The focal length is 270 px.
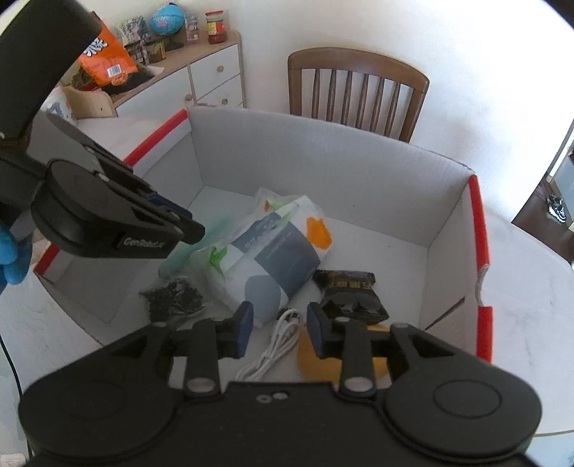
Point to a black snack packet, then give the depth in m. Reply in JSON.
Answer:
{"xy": [350, 298], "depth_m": 0.184}

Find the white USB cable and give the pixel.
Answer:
(276, 341)

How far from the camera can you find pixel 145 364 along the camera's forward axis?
61 millimetres

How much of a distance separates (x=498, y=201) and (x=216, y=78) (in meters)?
1.23

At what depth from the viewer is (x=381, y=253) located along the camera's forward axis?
0.26 metres

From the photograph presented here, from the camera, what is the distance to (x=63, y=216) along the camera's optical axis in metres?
0.07

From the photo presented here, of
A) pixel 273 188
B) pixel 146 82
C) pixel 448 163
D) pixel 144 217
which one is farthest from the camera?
pixel 146 82

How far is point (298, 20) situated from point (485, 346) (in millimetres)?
1009

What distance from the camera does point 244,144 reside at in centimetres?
24.9

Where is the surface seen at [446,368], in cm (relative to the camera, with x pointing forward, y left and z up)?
(5.6, -4.4, -3.3)

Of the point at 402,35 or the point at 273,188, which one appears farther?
the point at 402,35

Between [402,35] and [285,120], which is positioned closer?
[285,120]

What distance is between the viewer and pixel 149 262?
254 mm

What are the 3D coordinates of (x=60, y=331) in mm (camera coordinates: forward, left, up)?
(207, 244, -94)

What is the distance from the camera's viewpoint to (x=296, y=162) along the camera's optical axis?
0.24 metres

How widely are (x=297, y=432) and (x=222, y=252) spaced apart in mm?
177

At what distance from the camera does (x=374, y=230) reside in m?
0.28

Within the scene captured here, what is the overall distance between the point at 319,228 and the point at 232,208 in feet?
0.37

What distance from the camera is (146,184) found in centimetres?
17.4
